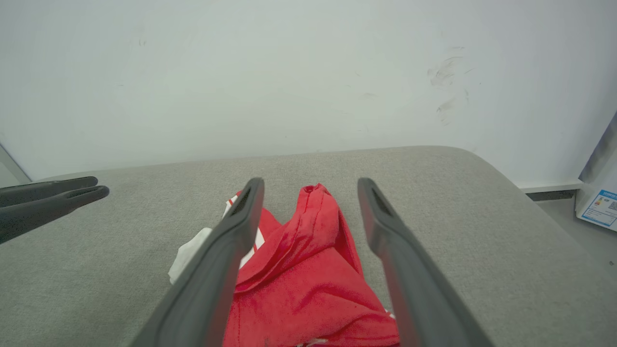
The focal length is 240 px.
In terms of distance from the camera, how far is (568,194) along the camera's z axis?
783mm

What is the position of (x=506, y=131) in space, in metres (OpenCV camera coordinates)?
(0.575, -0.114, 0.658)

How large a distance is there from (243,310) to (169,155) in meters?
0.658

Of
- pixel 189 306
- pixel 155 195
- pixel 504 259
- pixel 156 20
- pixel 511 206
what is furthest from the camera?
pixel 156 20

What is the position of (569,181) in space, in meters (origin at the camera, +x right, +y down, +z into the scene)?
(0.895, 0.039, 0.753)

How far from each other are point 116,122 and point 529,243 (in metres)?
0.943

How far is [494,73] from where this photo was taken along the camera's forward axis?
0.577 m

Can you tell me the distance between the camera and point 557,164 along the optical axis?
28.18 inches

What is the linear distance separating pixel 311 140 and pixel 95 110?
623 mm

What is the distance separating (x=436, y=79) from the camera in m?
0.588

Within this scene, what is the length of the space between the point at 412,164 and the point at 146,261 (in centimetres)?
44.4

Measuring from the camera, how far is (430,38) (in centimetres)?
54.1

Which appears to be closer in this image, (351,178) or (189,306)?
(189,306)

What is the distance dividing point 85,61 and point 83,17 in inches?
4.20

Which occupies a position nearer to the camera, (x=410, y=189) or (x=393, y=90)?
(x=410, y=189)

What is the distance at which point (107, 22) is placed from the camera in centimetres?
53.4

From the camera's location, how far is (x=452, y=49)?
0.552m

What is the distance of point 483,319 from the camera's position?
0.212 m

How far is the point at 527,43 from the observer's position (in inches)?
21.23

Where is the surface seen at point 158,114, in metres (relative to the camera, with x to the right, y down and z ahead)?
(-0.416, -0.158, 0.652)

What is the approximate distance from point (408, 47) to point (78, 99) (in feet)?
2.927

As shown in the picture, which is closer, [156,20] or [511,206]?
[511,206]

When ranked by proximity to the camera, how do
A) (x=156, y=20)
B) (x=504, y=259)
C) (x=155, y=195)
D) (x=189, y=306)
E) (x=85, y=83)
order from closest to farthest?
1. (x=189, y=306)
2. (x=504, y=259)
3. (x=155, y=195)
4. (x=156, y=20)
5. (x=85, y=83)
